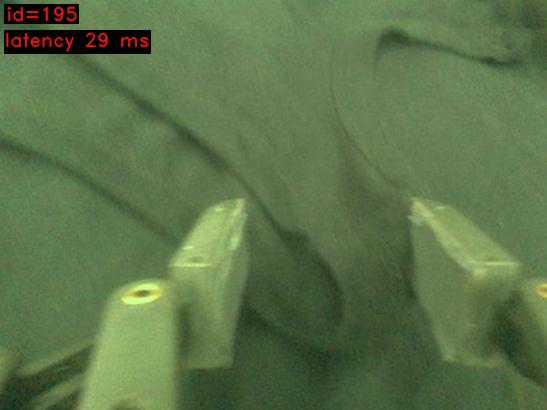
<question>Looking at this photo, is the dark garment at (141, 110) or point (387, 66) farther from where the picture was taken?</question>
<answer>Point (387, 66)</answer>
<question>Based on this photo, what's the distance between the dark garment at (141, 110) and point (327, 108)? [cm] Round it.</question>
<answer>7cm</answer>
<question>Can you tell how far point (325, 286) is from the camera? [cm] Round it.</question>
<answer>11cm</answer>
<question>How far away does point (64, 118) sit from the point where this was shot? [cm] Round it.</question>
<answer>12cm</answer>
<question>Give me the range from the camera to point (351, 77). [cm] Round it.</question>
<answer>17cm</answer>
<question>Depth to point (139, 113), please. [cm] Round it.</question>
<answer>13cm</answer>
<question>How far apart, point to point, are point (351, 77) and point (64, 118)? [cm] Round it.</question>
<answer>12cm</answer>
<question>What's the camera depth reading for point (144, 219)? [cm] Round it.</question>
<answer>11cm</answer>
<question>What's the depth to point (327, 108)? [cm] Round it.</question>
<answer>15cm</answer>
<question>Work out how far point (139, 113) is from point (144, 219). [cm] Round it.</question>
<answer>4cm</answer>
